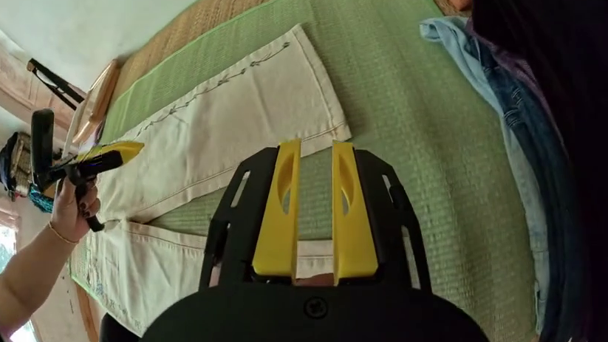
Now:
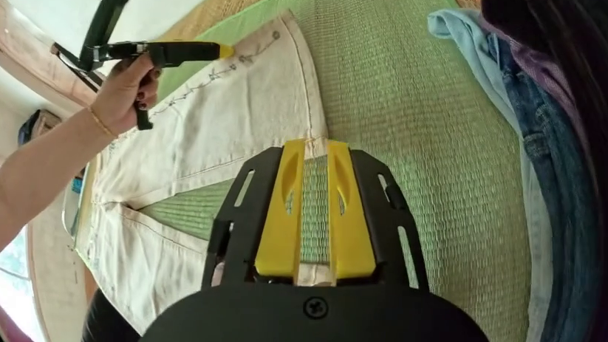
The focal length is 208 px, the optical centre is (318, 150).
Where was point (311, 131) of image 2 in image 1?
[332, 121]
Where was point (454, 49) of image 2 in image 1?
[442, 49]
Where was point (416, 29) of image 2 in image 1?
[408, 33]
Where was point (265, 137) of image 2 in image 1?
[287, 133]
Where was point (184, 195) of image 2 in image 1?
[203, 199]
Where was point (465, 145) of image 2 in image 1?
[460, 125]
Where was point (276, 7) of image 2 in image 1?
[272, 13]
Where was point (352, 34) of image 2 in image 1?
[354, 39]
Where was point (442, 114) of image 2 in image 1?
[439, 102]
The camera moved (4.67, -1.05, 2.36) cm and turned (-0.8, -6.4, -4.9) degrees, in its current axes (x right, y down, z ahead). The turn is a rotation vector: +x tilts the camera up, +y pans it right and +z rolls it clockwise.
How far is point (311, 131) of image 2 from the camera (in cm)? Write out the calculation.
In image 1: (332, 121)
Lens distortion: small
Without the rotation = (332, 121) rotated by (0.8, 6.4, 4.9) degrees = (358, 120)
Disparity in x = 358 - 311 = 47 px
Pixels from centre = 358 - 318 = 40 px
Depth = (focal length * move right - pixels from centre * move ahead) / disparity = (208 * 4.67 - 40 * 2.36) / 47 = (971.36 - 94.4) / 47 = 876.96 / 47 = 18.7 cm
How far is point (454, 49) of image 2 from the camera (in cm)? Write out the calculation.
In image 1: (442, 49)
Lens distortion: too large to triangulate
Estimated depth ≈ 16.3 cm
